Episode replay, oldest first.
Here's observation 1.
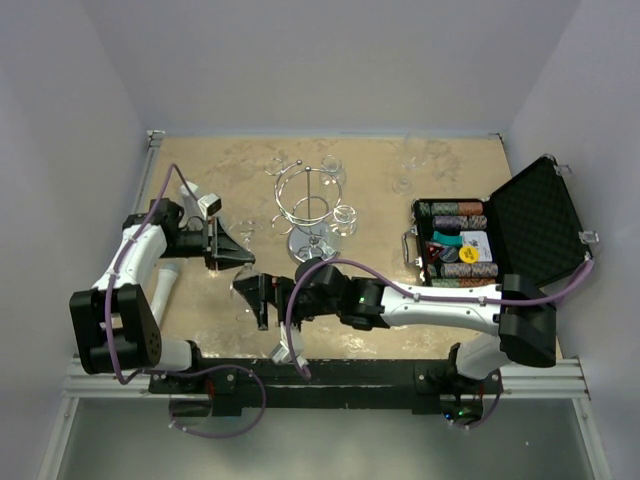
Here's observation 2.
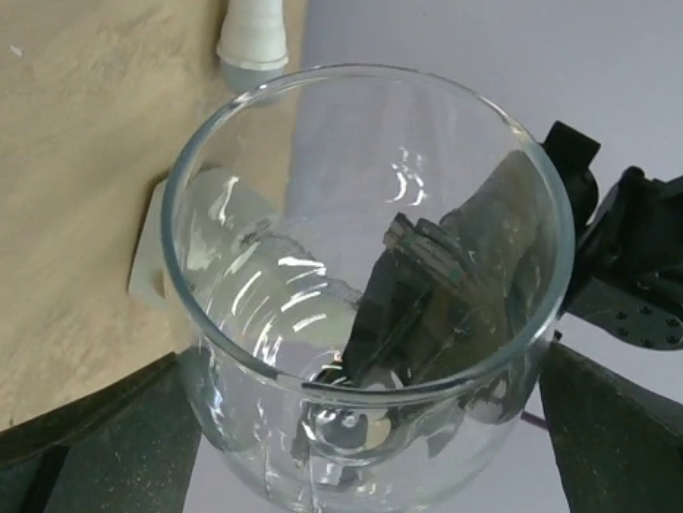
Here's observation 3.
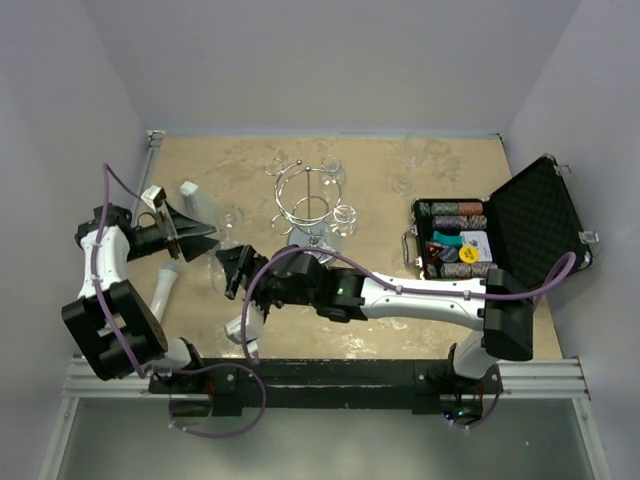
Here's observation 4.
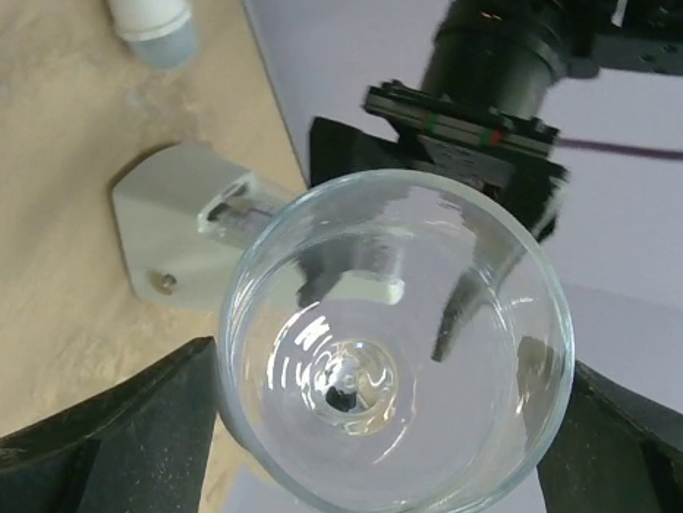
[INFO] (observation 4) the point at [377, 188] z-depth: 15.4 cm
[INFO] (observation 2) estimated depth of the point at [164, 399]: 11.9 cm
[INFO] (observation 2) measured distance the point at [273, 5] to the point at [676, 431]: 37.6 cm
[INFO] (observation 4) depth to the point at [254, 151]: 59.2 cm
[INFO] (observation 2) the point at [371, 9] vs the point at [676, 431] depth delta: 48.2 cm
